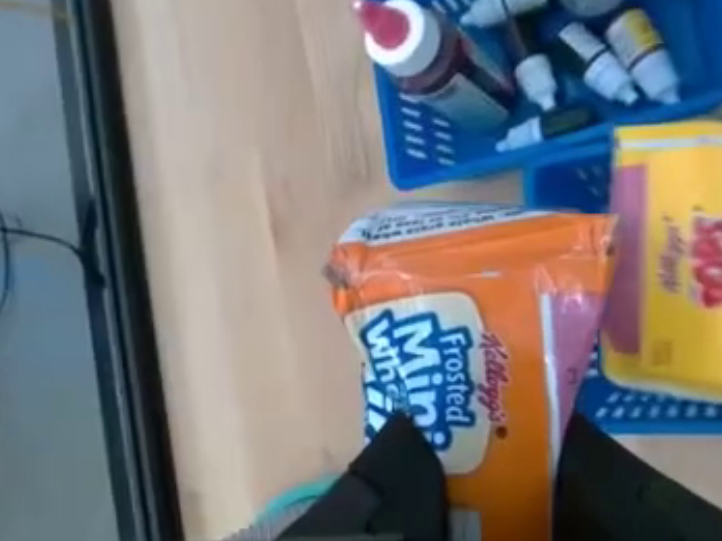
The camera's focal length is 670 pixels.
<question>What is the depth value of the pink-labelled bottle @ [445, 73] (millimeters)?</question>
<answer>276 mm.</answer>
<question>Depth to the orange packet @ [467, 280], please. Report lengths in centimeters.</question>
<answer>8.6 cm.</answer>
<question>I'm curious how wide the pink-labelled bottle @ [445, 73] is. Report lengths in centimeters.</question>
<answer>3.4 cm.</answer>
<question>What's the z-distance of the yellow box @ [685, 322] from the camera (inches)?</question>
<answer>7.0 in.</answer>
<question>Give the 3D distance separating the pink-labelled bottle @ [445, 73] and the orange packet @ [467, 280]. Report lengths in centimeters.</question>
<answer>20.9 cm.</answer>
